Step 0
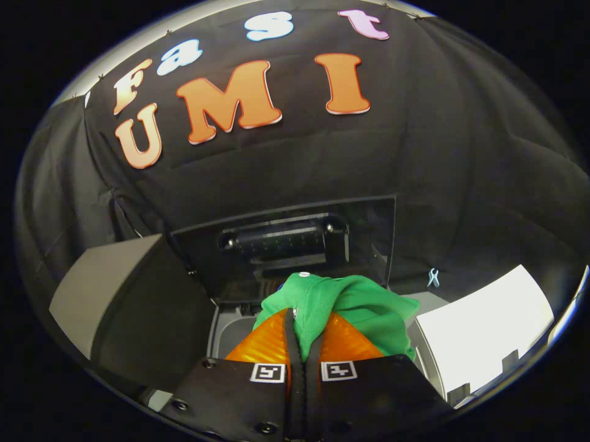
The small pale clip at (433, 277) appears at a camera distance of 106.3 centimetres.
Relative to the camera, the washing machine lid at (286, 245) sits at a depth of 33.2 centimetres.
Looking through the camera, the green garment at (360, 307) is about 12.2 centimetres away.
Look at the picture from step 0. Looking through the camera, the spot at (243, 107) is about 63.0 centimetres away.
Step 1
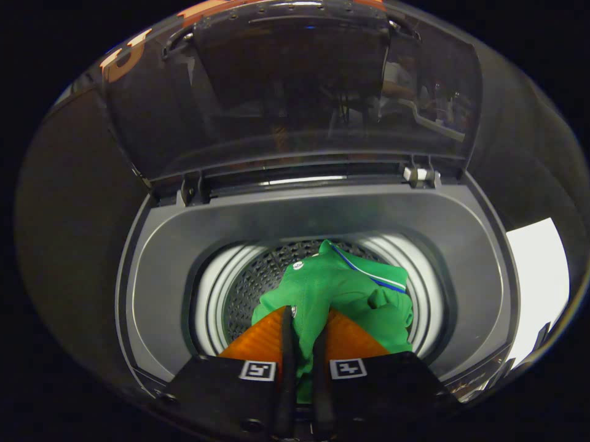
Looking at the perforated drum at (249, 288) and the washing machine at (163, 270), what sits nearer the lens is the washing machine.
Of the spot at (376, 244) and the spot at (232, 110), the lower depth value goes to the spot at (232, 110).
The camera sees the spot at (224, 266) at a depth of 22.0 centimetres.
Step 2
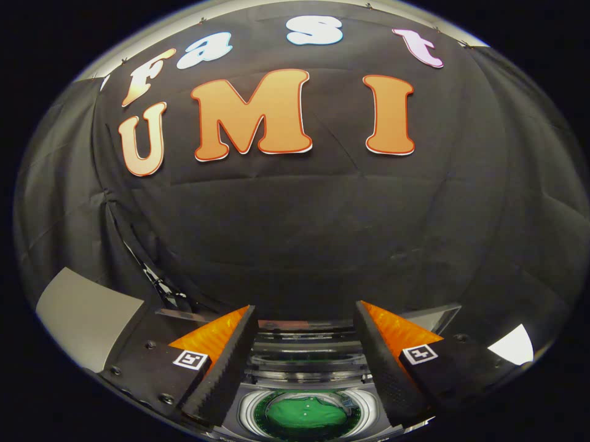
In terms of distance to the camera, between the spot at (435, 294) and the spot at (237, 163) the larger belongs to the spot at (435, 294).
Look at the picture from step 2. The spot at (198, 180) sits 66.0 centimetres from the camera.
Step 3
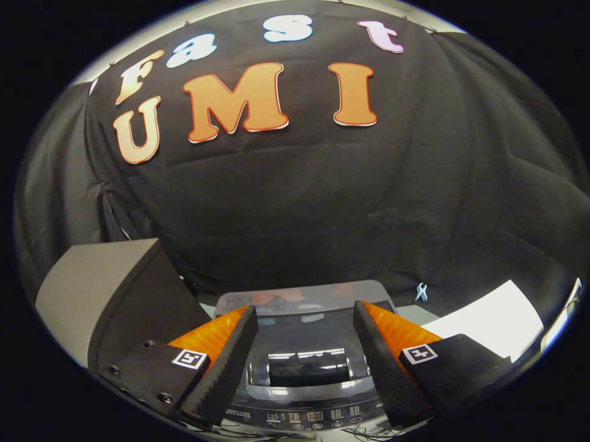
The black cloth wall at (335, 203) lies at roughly 82.4 centimetres from the camera.
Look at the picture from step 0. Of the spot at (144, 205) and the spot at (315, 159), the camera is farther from the spot at (144, 205).
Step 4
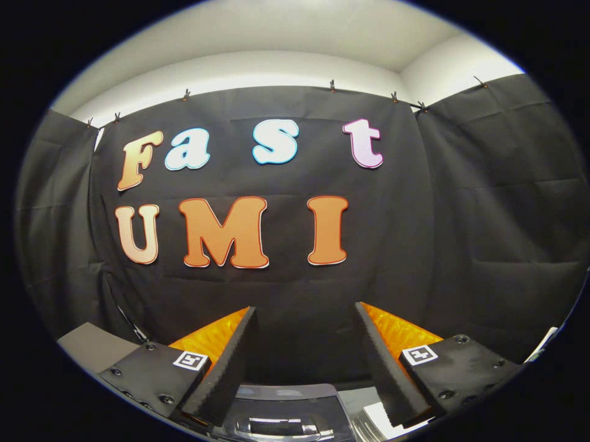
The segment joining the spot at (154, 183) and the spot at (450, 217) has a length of 145.9 centimetres.
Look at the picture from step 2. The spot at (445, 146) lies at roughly 50.7 centimetres from the camera.
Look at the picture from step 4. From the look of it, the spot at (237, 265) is 82.0 centimetres from the camera.
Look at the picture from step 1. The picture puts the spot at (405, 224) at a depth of 19.2 centimetres.
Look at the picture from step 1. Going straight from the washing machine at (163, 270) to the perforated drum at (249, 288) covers 10.1 centimetres.
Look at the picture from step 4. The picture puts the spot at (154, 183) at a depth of 79.7 centimetres.
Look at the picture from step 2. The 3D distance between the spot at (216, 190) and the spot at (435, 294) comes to 113.5 centimetres.
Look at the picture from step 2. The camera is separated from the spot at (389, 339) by 8.3 centimetres.
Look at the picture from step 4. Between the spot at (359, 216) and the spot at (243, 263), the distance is 55.7 centimetres.
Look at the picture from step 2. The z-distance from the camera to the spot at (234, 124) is 55.4 centimetres.
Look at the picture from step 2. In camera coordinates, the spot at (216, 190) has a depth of 67.2 centimetres.
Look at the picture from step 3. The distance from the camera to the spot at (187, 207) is 84.1 centimetres.
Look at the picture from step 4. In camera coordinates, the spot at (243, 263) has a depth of 82.2 centimetres.
